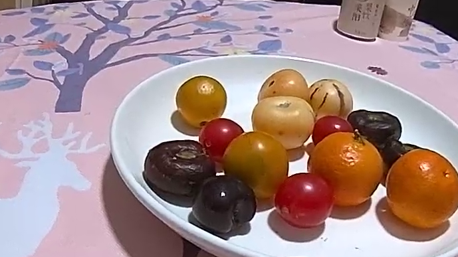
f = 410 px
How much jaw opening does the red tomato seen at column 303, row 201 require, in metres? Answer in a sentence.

To fit around the red tomato seen at column 303, row 201, the fingers should spread 0.030 m.

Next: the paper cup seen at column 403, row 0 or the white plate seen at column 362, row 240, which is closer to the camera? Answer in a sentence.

Looking at the paper cup seen at column 403, row 0 and the white plate seen at column 362, row 240, the camera sits closer to the white plate.

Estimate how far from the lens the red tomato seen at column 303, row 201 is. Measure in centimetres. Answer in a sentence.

From the lens, the red tomato seen at column 303, row 201 is about 21.3 cm away.

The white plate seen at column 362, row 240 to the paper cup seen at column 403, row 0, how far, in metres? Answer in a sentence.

The 3D distance between the white plate seen at column 362, row 240 and the paper cup seen at column 403, row 0 comes to 0.493 m.

